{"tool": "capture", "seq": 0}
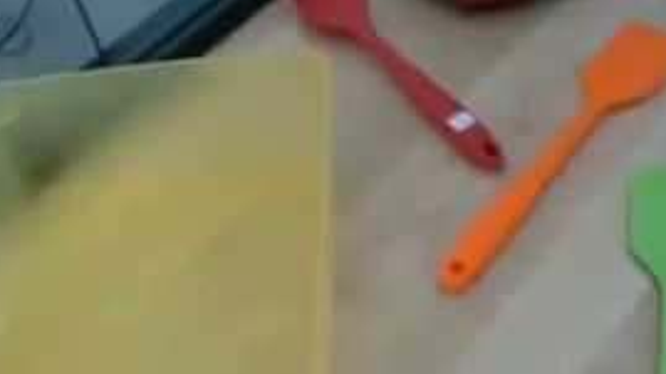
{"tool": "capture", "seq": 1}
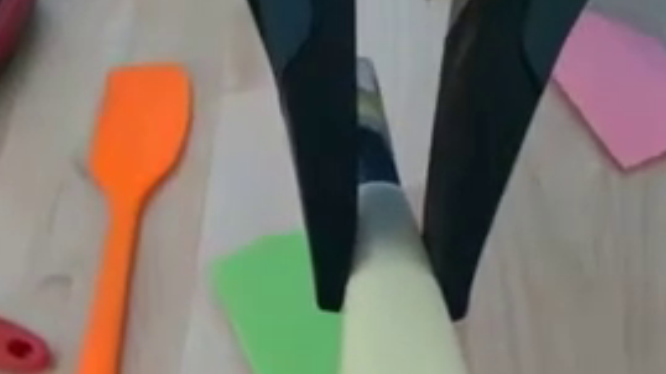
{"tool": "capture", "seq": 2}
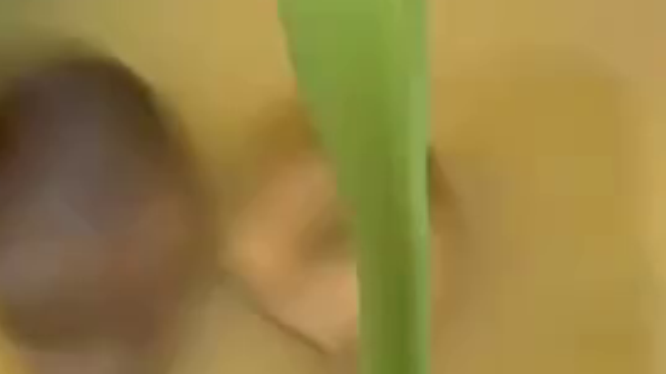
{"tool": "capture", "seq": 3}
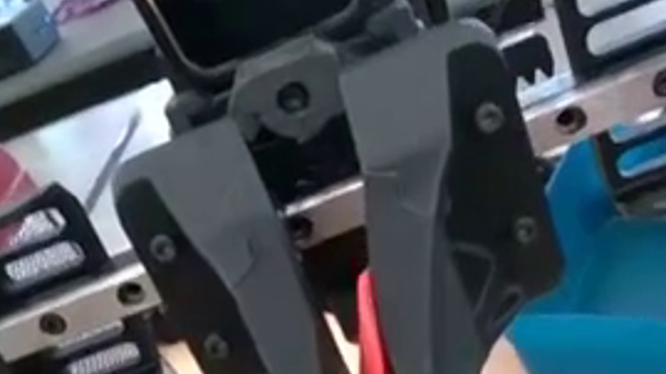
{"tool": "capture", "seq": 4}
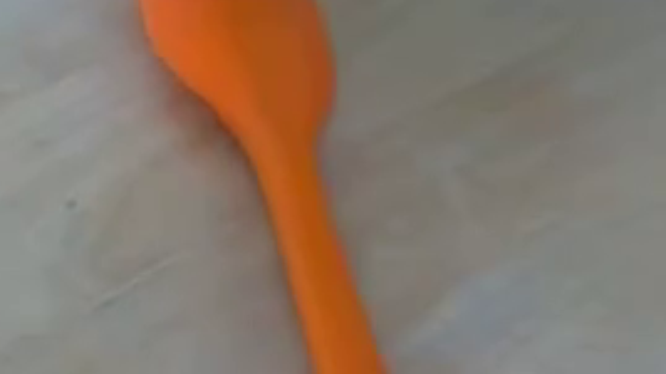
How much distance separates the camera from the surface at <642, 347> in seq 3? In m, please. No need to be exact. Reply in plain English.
0.37 metres or so.
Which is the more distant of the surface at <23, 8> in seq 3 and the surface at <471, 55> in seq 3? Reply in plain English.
It would be the surface at <23, 8> in seq 3.
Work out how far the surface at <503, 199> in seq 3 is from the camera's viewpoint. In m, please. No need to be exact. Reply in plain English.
Depth: 0.16 metres.
